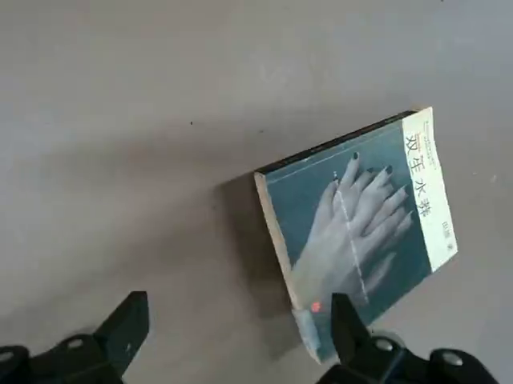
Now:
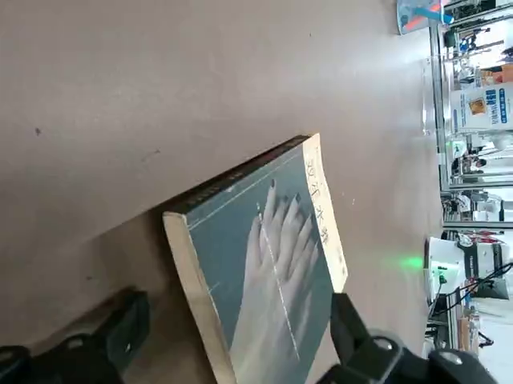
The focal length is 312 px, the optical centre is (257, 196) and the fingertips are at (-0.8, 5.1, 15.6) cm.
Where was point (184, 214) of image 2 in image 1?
[264, 174]
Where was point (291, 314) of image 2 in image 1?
[363, 265]
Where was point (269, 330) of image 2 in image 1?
[333, 270]
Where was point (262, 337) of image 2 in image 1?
[324, 274]
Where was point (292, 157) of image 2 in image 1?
[386, 132]
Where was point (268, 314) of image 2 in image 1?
[334, 258]
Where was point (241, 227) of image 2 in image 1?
[315, 188]
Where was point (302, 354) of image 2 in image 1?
[373, 299]
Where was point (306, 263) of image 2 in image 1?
[391, 228]
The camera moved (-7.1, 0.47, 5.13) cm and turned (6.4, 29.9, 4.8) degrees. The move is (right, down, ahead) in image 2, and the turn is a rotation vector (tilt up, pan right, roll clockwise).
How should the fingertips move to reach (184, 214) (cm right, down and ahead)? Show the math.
Same point in image 1: (264, 174)
Lens distortion: small
With the camera's turn undone = (264, 174) rotated by (-6.4, -29.9, -4.8) degrees = (86, 216)
Parallax in x = 86 - 184 = -98 px
Pixels from centre = 86 - 257 = -171 px
Depth = (focal length · move right - pixels from centre · move ahead) / parallax = (312 · (-7.1) - (-171) · 5.13) / (-98) = (-2215.2 - (-877.23)) / (-98) = -1337.97 / (-98) = 13.7 cm
Right of the camera = (x - centre x) · depth / focal length = (184 - 257) · 13.7 / 312 = -3.2 cm
Down from the camera = (y - centre y) · depth / focal length = (214 - 196) · 13.7 / 312 = 0.8 cm
Offset = (right, down, depth) - fingertips = (-3.2, 0.8, 13.7) - (-0.8, 5.1, 15.6) = (-2.4, -4.3, -1.9) cm
Between the fingers? no
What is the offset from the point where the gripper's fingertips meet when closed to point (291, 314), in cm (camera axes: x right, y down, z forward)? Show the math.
Same point in image 1: (363, 265)
Lens distortion: small
With the camera's turn undone = (363, 265) rotated by (-6.4, -29.9, -4.8) degrees = (203, 297)
Parallax in x = 203 - 291 = -88 px
Pixels from centre = 203 - 257 = -54 px
Depth = (focal length · move right - pixels from centre · move ahead) / parallax = (312 · (-7.1) - (-54) · 5.13) / (-88) = (-2215.2 - (-277.02)) / (-88) = -1938.18 / (-88) = 22.0 cm
Right of the camera = (x - centre x) · depth / focal length = (291 - 257) · 22.0 / 312 = 2.4 cm
Down from the camera = (y - centre y) · depth / focal length = (314 - 196) · 22.0 / 312 = 8.3 cm
Offset = (right, down, depth) - fingertips = (2.4, 8.3, 22.0) - (-0.8, 5.1, 15.6) = (3.2, 3.2, 6.4) cm
Between the fingers? no
